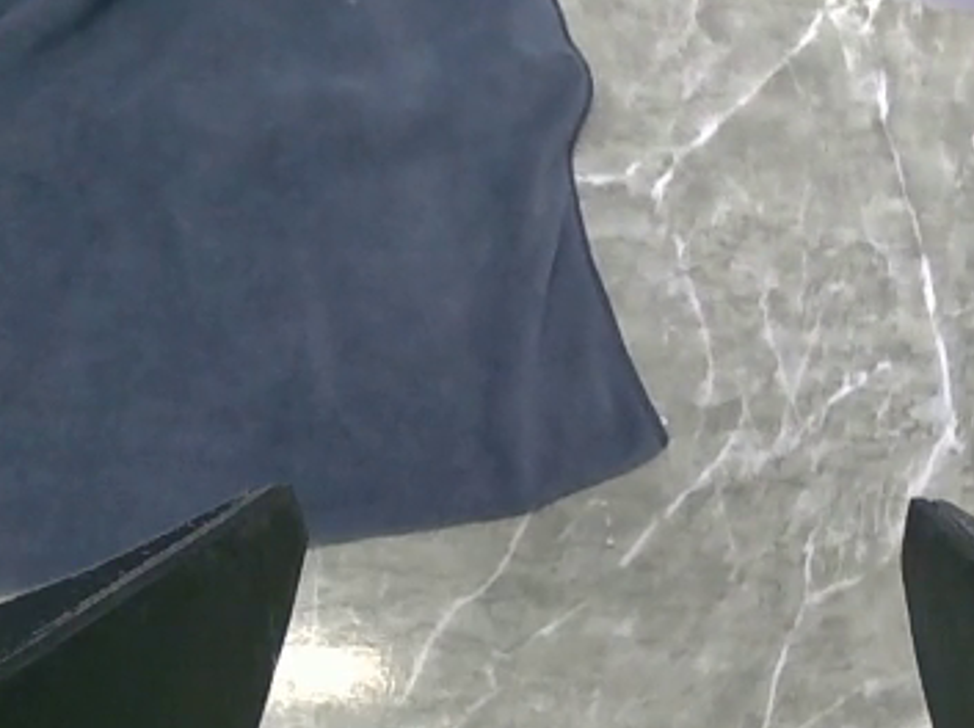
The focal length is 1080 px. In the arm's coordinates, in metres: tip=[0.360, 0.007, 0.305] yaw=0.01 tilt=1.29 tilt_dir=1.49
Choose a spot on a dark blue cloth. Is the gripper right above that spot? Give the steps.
Dark blue cloth: at (233, 224)
Where the gripper would land: (413, 724)
Error right in the picture ≈ -0.091 m
Error up in the picture ≈ 0.191 m
Picture right, in the arm's axes = (cos(yaw), sin(yaw)) = (cos(0.01), sin(0.01)) = (1.000, 0.010)
Picture up, in the arm's axes = (-sin(yaw), cos(yaw)) = (-0.010, 1.000)
Move = error right × picture right + error up × picture up = -0.091 × (1.000, 0.010) + 0.191 × (-0.010, 1.000) = (-0.093, 0.190) m
Target = tip + move = (0.360, 0.007) + (-0.093, 0.190) = (0.267, 0.197) m
Length of the move = √((-0.093)² + 0.190²) = 0.212 m
Lined up (within 0.02 m)? 0.212 ≥ 0.02, so no
